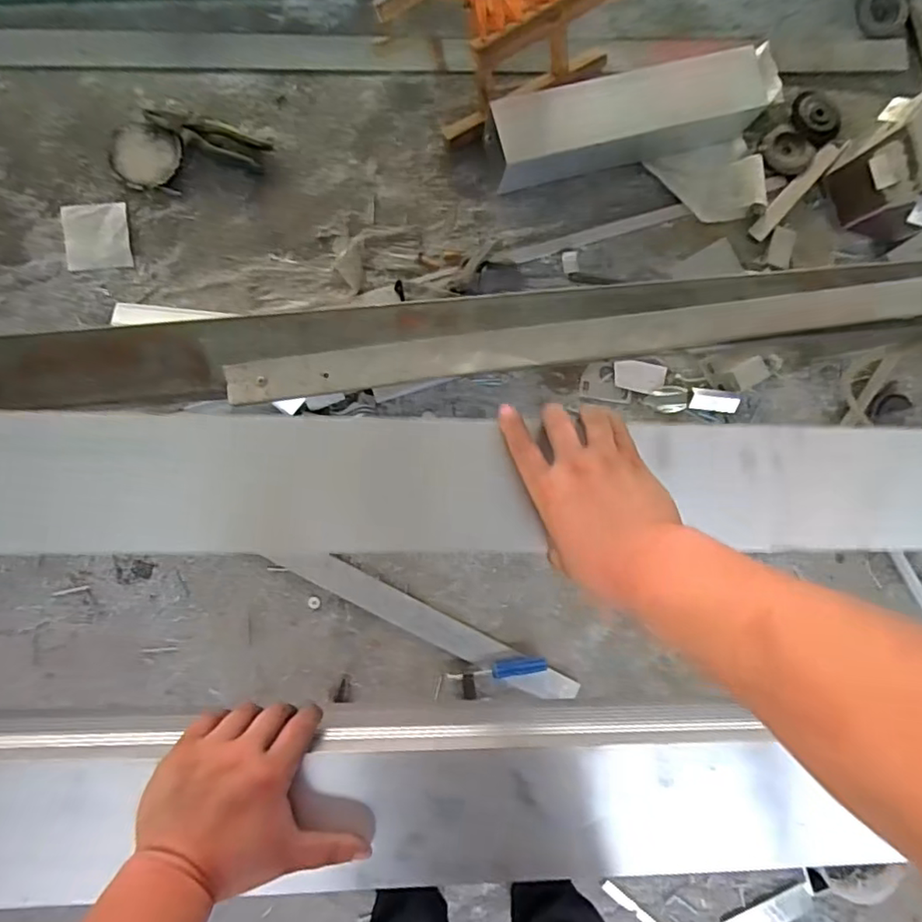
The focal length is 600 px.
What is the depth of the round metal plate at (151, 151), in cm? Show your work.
Edge pixels: (110, 155), (183, 155)
Real size ≈ 11.8 cm
Size in pixels = 183 - 110 = 73 px
Depth = focal length * real size / size in pixels = 600 * 11.8 / 73 = 97.0 cm
